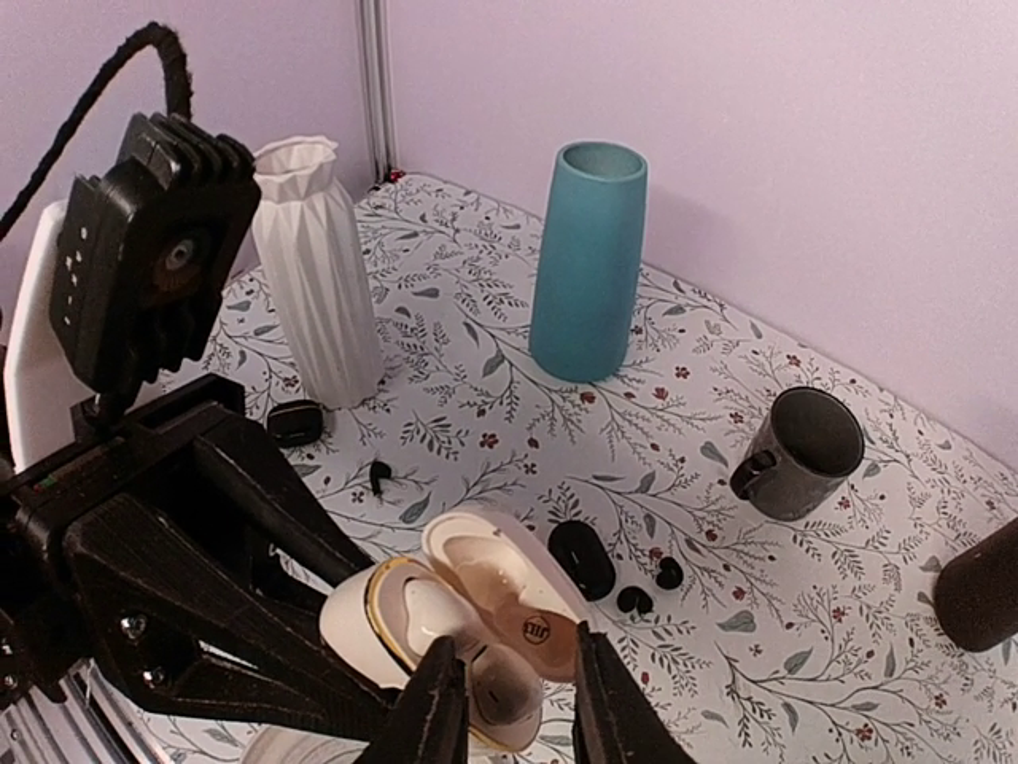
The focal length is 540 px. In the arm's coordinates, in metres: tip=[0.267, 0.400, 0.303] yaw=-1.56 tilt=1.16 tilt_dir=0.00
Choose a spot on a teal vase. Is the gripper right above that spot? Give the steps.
Teal vase: at (586, 263)
Spot straight below the gripper: (516, 669)
Error right in the picture: about 0.064 m
Error up in the picture: about 0.323 m
Picture right, in the arm's axes = (cos(yaw), sin(yaw)) = (cos(-1.56), sin(-1.56)) = (0.011, -1.000)
Picture up, in the arm's axes = (-sin(yaw), cos(yaw)) = (1.000, 0.011)
Move = error right * picture right + error up * picture up = 0.064 * (0.011, -1.000) + 0.323 * (1.000, 0.011) = (0.324, -0.060) m
New position = tip + move = (0.267, 0.400) + (0.324, -0.060) = (0.591, 0.340) m
Distance to move = sqrt(0.324^2 + (-0.060)^2) = 0.330 m
Lined up (within 0.02 m)? 0.330 >= 0.02, so no
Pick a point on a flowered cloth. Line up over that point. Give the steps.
Flowered cloth: at (891, 637)
Spot straight below the gripper: (516, 669)
Error right in the picture: about 0.331 m
Error up in the picture: about 0.038 m
Picture right, in the arm's axes = (cos(yaw), sin(yaw)) = (cos(-1.56), sin(-1.56)) = (0.011, -1.000)
Picture up, in the arm's axes = (-sin(yaw), cos(yaw)) = (1.000, 0.011)
Move = error right * picture right + error up * picture up = 0.331 * (0.011, -1.000) + 0.038 * (1.000, 0.011) = (0.042, -0.331) m
New position = tip + move = (0.267, 0.400) + (0.042, -0.331) = (0.309, 0.069) m
Distance to move = sqrt(0.042^2 + (-0.331)^2) = 0.334 m
Already lined up (within 0.02 m)? 0.334 >= 0.02, so no
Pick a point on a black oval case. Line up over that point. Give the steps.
Black oval case: at (581, 557)
Spot straight below the gripper: (516, 669)
Error right in the picture: about 0.056 m
Error up in the picture: about 0.132 m
Picture right, in the arm's axes = (cos(yaw), sin(yaw)) = (cos(-1.56), sin(-1.56)) = (0.011, -1.000)
Picture up, in the arm's axes = (-sin(yaw), cos(yaw)) = (1.000, 0.011)
Move = error right * picture right + error up * picture up = 0.056 * (0.011, -1.000) + 0.132 * (1.000, 0.011) = (0.133, -0.055) m
New position = tip + move = (0.267, 0.400) + (0.133, -0.055) = (0.400, 0.345) m
Distance to move = sqrt(0.133^2 + (-0.055)^2) = 0.144 m
Already lined up (within 0.02 m)? 0.144 >= 0.02, so no
